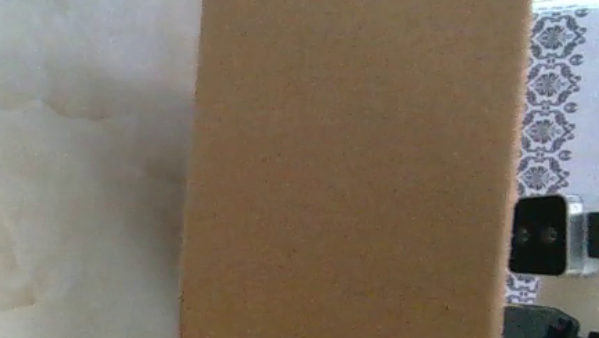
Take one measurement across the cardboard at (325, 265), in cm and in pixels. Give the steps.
Real size ≈ 4.7 cm
Endpoints: (182, 253), (502, 280)
Apparent size = √((502 - 182)² + (280 - 253)²) = 321 px
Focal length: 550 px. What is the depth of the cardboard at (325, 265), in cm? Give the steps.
Distance = focal length × real size / apparent size = 550 × 4.7 / 321 = 8.1 cm
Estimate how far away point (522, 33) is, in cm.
7.5
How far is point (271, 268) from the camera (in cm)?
8.3
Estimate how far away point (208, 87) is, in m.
0.083
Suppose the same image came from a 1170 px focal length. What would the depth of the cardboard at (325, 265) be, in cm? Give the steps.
Distance = focal length × real size / apparent size = 1170 × 4.7 / 321 = 17.1 cm
